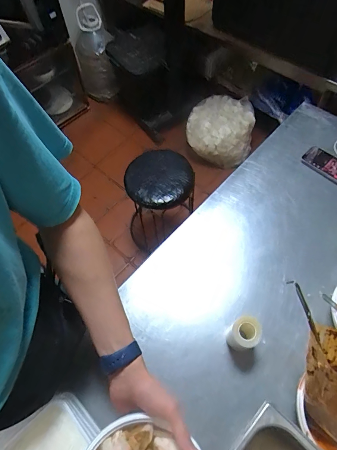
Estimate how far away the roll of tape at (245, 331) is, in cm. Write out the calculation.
Opposite edges: (226, 334), (261, 334)
Physical size: about 6.6 cm
Size in the image = 261 - 226 = 35 px
Focal length: about 300 px
Depth = focal length * physical size / size in the image = 300 * 6.6 / 35 = 56.6 cm
